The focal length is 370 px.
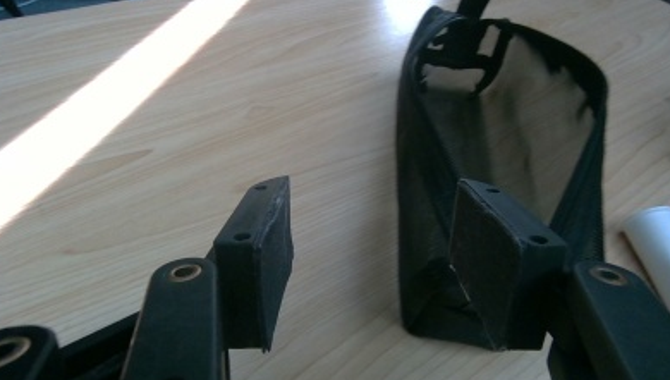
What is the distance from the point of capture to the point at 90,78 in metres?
0.273

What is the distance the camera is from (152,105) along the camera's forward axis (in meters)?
0.259

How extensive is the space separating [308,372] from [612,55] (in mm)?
385

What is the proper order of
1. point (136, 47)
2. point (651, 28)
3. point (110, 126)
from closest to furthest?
1. point (110, 126)
2. point (136, 47)
3. point (651, 28)

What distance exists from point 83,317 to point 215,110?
0.148 metres

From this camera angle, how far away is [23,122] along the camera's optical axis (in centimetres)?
24.1

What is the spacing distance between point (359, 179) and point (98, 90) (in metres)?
0.197

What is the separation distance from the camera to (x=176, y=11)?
13.32 inches

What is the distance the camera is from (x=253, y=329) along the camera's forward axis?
3.03 inches

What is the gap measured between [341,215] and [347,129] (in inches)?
2.83

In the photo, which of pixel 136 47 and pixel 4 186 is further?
pixel 136 47

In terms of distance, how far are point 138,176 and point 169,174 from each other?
0.017 m

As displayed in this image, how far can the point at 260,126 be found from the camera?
25.4cm

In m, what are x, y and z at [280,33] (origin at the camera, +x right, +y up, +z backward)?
(-0.047, 0.136, -0.328)

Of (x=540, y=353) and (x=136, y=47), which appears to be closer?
(x=540, y=353)

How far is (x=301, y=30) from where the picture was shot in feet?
1.091

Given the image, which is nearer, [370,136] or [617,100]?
[370,136]

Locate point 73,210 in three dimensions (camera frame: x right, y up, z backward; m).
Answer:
(-0.143, -0.011, -0.204)

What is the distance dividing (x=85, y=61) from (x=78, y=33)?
1.63 inches

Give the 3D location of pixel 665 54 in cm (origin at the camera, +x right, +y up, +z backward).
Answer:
(31.6, 13.0, -35.3)

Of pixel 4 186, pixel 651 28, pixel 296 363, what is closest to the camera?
pixel 296 363

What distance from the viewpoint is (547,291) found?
0.072 metres

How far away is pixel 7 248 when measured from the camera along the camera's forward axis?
0.617 ft
